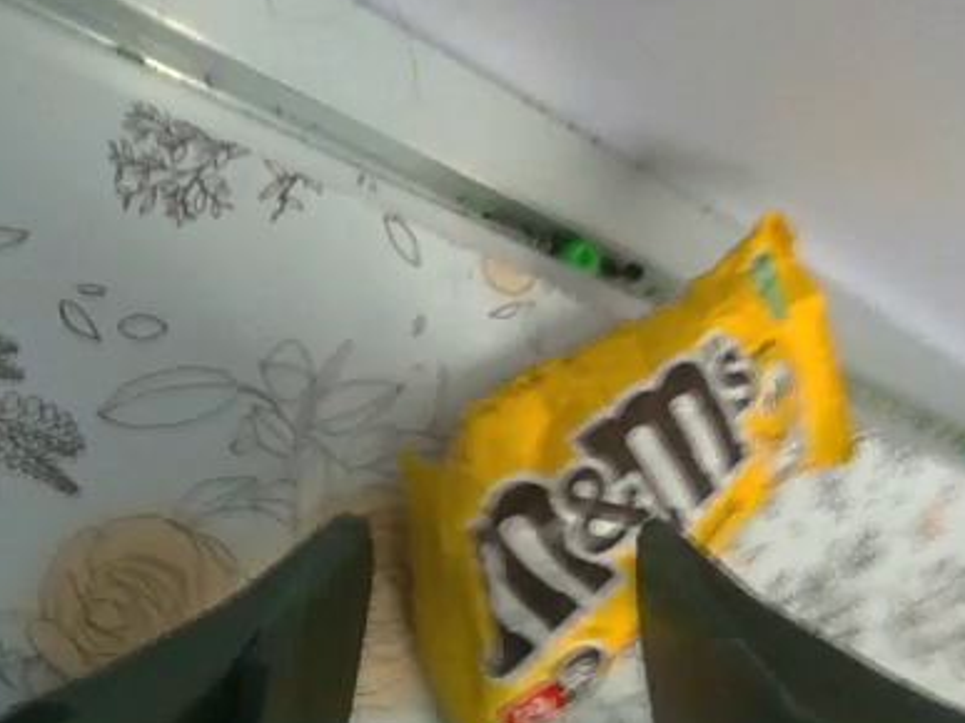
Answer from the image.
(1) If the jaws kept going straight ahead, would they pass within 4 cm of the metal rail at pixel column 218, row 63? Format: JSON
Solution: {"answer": false}
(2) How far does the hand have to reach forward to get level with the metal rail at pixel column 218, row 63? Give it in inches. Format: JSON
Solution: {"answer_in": 2.6}
